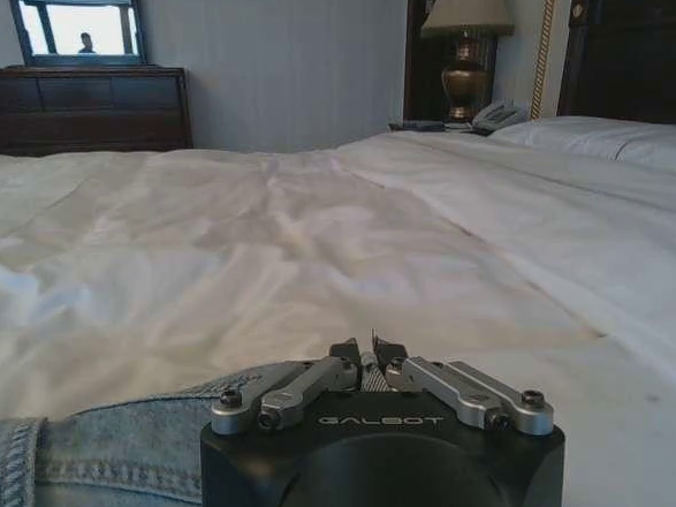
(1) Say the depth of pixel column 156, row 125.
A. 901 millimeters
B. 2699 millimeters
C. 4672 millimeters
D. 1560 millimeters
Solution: B
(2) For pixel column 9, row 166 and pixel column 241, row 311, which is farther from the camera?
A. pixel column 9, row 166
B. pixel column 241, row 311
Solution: A
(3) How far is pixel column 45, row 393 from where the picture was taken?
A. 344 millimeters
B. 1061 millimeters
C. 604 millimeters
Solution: A
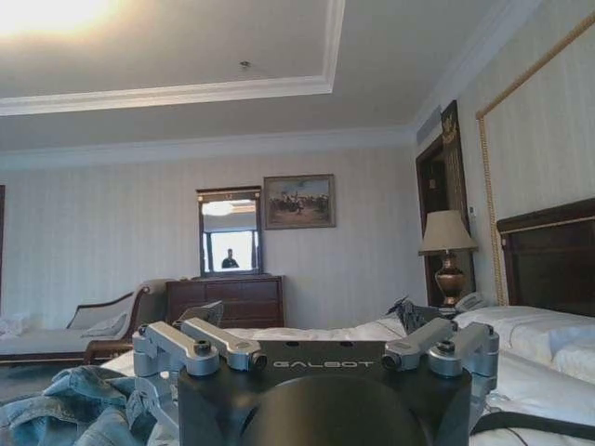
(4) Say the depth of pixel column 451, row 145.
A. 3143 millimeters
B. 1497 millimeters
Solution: A
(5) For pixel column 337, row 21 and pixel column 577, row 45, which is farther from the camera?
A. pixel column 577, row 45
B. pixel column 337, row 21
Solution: B
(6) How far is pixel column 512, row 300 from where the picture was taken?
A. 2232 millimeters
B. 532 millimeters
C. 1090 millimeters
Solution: A
